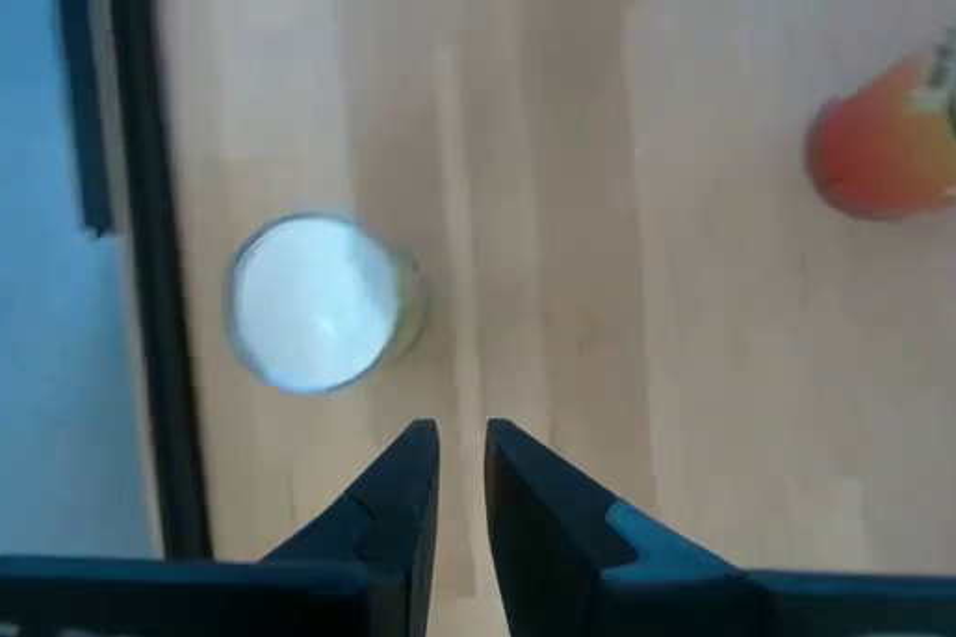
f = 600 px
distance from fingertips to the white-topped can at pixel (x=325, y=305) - 12 cm
